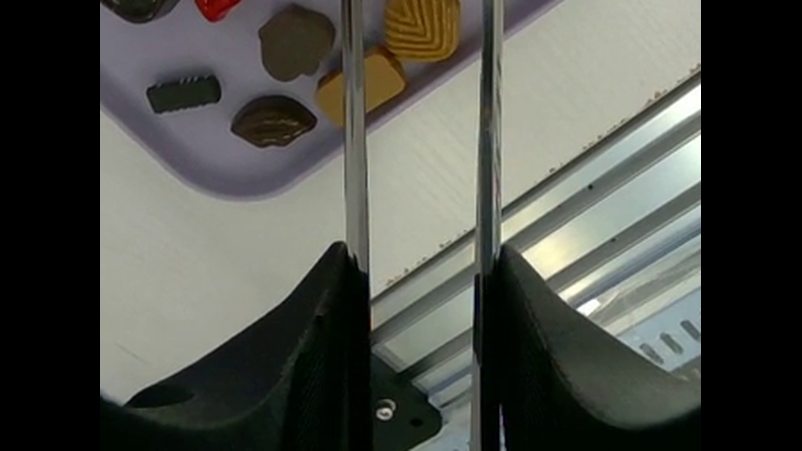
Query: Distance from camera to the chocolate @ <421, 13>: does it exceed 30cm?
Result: no
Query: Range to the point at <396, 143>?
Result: approximately 28.4cm
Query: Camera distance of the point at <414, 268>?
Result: approximately 32.3cm
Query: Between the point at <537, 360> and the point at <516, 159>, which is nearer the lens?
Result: the point at <537, 360>
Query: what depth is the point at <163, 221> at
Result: approximately 31.3cm
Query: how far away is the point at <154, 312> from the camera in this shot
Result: approximately 34.5cm
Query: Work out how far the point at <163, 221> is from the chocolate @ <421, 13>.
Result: approximately 15.3cm
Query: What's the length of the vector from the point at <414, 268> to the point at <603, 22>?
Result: approximately 13.7cm
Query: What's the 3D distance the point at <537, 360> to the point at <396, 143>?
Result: approximately 20.1cm
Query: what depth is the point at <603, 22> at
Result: approximately 25.0cm
